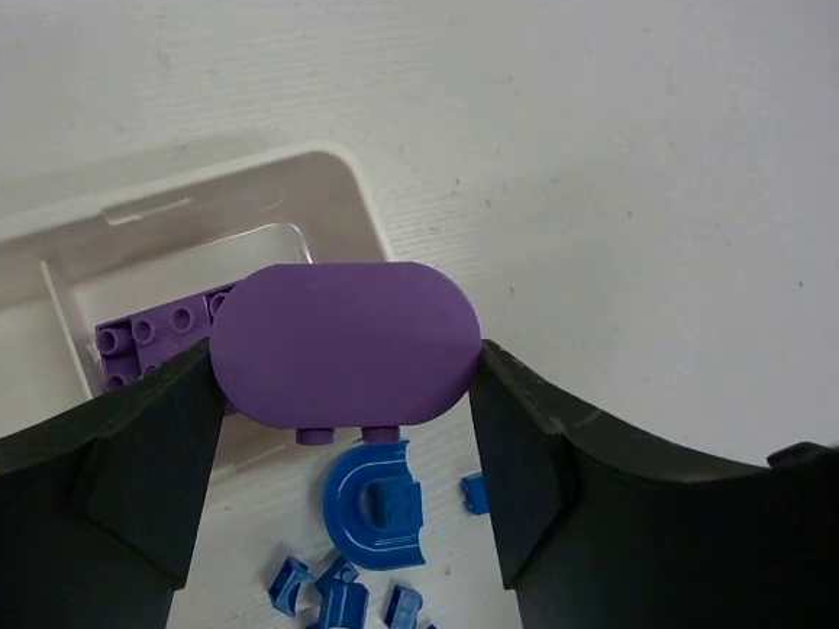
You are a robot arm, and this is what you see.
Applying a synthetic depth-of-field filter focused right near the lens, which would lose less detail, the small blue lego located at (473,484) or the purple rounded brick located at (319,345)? the purple rounded brick
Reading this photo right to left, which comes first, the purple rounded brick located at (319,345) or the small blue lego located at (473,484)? the small blue lego
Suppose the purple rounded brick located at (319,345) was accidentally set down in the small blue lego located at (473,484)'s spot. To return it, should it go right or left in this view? left
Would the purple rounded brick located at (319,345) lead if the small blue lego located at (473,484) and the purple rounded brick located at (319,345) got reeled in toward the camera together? yes
